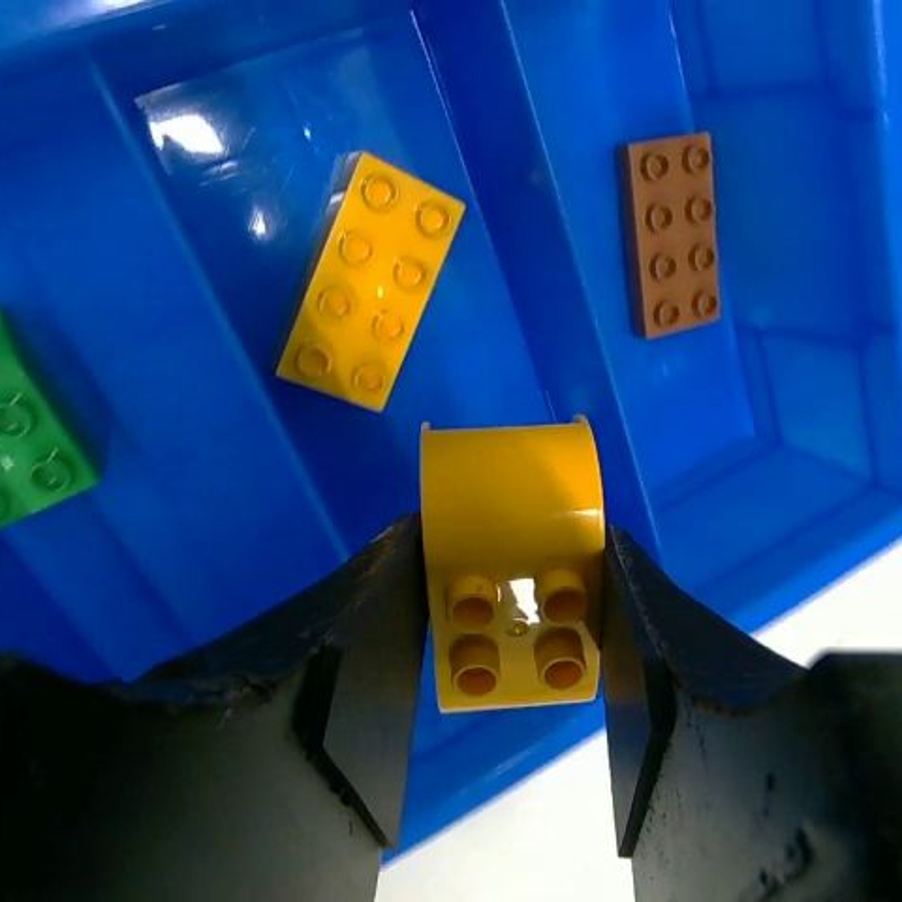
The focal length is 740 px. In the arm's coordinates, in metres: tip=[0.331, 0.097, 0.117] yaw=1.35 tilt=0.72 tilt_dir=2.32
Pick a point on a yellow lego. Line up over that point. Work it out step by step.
Yellow lego: pixel (395, 226)
Going straight down, the gripper lands at: (513, 540)
Gap right in the picture ≈ 0.000 m
Gap up in the picture ≈ 0.060 m
Picture right, in the arm's axes = (cos(yaw), sin(yaw)) = (cos(1.35), sin(1.35)) = (0.219, 0.976)
Picture up, in the arm's axes = (-sin(yaw), cos(yaw)) = (-0.976, 0.219)
Move = gap right * picture right + gap up * picture up = 0.000 * (0.219, 0.976) + 0.060 * (-0.976, 0.219) = (-0.059, 0.013) m
Target = tip + move = (0.331, 0.097) + (-0.059, 0.013) = (0.272, 0.110) m
Length of the move = sqrt((-0.059)^2 + 0.013^2) = 0.060 m
Already lined up (within 0.02 m)? 0.060 >= 0.02, so no
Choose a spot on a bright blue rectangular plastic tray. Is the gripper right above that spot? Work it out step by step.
Bright blue rectangular plastic tray: pixel (139, 151)
Going straight down, the gripper lands at: (513, 540)
Gap right in the picture ≈ -0.059 m
Gap up in the picture ≈ 0.078 m
Picture right, in the arm's axes = (cos(yaw), sin(yaw)) = (cos(1.35), sin(1.35)) = (0.219, 0.976)
Picture up, in the arm's axes = (-sin(yaw), cos(yaw)) = (-0.976, 0.219)
Move = gap right * picture right + gap up * picture up = -0.059 * (0.219, 0.976) + 0.078 * (-0.976, 0.219) = (-0.089, -0.041) m
Target = tip + move = (0.331, 0.097) + (-0.089, -0.041) = (0.242, 0.056) m
Length of the move = sqrt((-0.089)^2 + (-0.041)^2) = 0.098 m
Lined up (within 0.02 m)? 0.098 >= 0.02, so no
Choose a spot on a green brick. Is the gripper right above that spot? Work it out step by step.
Green brick: pixel (14, 461)
Going straight down, the gripper lands at: (513, 540)
Gap right in the picture ≈ -0.096 m
Gap up in the picture ≈ 0.005 m
Picture right, in the arm's axes = (cos(yaw), sin(yaw)) = (cos(1.35), sin(1.35)) = (0.219, 0.976)
Picture up, in the arm's axes = (-sin(yaw), cos(yaw)) = (-0.976, 0.219)
Move = gap right * picture right + gap up * picture up = -0.096 * (0.219, 0.976) + 0.005 * (-0.976, 0.219) = (-0.026, -0.093) m
Target = tip + move = (0.331, 0.097) + (-0.026, -0.093) = (0.305, 0.004) m
Length of the move = sqrt((-0.026)^2 + (-0.093)^2) = 0.097 m
Lined up (within 0.02 m)? 0.097 >= 0.02, so no
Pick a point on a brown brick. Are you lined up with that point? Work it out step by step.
Brown brick: pixel (666, 173)
Going straight down, the gripper lands at: (513, 540)
Gap right in the picture ≈ 0.090 m
Gap up in the picture ≈ 0.077 m
Picture right, in the arm's axes = (cos(yaw), sin(yaw)) = (cos(1.35), sin(1.35)) = (0.219, 0.976)
Picture up, in the arm's axes = (-sin(yaw), cos(yaw)) = (-0.976, 0.219)
Move = gap right * picture right + gap up * picture up = 0.090 * (0.219, 0.976) + 0.077 * (-0.976, 0.219) = (-0.055, 0.105) m
Target = tip + move = (0.331, 0.097) + (-0.055, 0.105) = (0.276, 0.202) m
Length of the move = sqrt((-0.055)^2 + 0.105^2) = 0.119 m
Lined up (within 0.02 m)? 0.119 >= 0.02, so no
